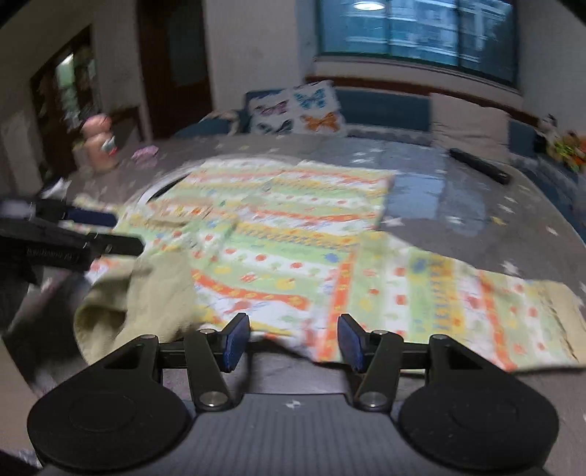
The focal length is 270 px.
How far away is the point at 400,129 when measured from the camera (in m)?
1.617

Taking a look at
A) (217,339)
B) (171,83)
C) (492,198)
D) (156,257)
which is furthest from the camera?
(171,83)

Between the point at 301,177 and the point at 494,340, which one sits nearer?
the point at 494,340

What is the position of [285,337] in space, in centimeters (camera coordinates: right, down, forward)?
(-0.5, 5.1, 16.2)

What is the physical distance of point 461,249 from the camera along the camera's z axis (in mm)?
243

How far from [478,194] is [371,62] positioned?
2.296 m

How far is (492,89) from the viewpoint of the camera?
5.398 feet

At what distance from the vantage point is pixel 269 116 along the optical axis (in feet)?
5.178

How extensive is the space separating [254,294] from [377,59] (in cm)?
260.1

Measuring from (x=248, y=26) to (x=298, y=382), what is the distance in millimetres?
2367

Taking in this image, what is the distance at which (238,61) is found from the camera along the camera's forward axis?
1.769 m

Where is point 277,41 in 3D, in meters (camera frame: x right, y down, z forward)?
(-0.129, -1.625, 1.608)

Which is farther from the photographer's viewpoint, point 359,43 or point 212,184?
point 359,43

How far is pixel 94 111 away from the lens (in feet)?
7.150

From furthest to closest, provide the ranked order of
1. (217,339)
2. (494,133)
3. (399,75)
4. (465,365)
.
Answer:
(399,75) > (494,133) > (217,339) > (465,365)

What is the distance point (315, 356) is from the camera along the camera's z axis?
15.7 centimetres

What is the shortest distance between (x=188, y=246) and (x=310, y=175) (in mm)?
223

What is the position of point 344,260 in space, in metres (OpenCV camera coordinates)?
(0.042, 0.005, 0.224)

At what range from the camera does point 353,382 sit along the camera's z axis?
145 mm

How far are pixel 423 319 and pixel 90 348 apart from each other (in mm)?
246

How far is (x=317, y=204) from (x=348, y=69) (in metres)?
2.398

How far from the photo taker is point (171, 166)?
50.4 centimetres

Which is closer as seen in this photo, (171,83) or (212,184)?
(212,184)
